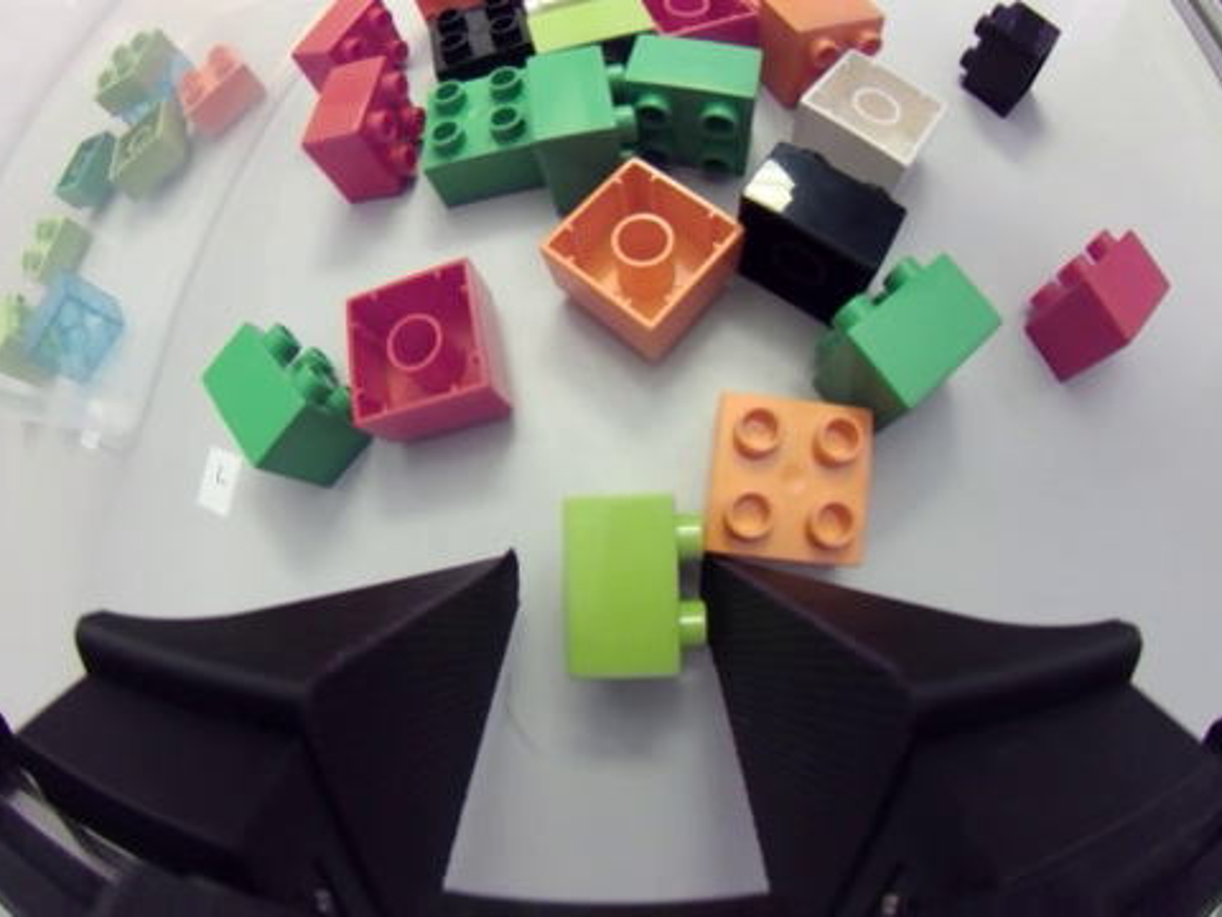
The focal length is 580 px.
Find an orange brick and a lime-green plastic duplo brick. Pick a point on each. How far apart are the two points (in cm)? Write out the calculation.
Orange brick: at (787, 505), depth ≈ 10.4 cm
Lime-green plastic duplo brick: at (635, 622), depth ≈ 9.1 cm
Offset in the image plane ≈ 3.4 cm
Depth offset = 10.4 - 9.1 = 1.3 cm
Distance = √(offset in the image plane² + depth offset²) = √(3.4² + 1.3²) = 3.6 cm
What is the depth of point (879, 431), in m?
0.12
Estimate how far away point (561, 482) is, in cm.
13.0
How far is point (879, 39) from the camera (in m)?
0.12
